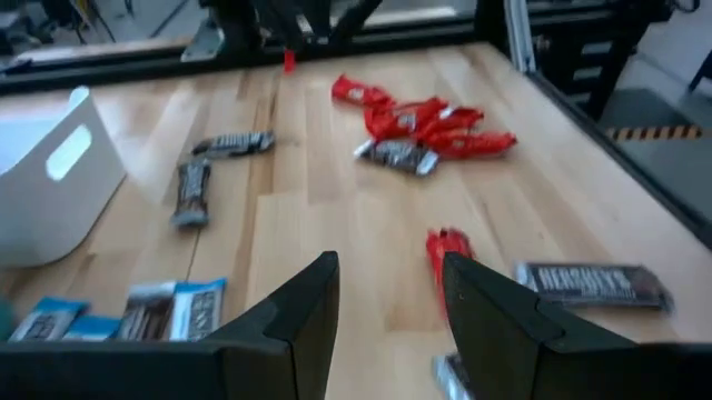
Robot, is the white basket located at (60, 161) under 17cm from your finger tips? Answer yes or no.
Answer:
No.
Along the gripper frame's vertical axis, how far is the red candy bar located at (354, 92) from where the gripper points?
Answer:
Go 34mm up.
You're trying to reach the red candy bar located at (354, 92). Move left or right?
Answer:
Left, as far as I can tell.
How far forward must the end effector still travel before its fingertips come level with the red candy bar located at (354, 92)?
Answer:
About 333mm.
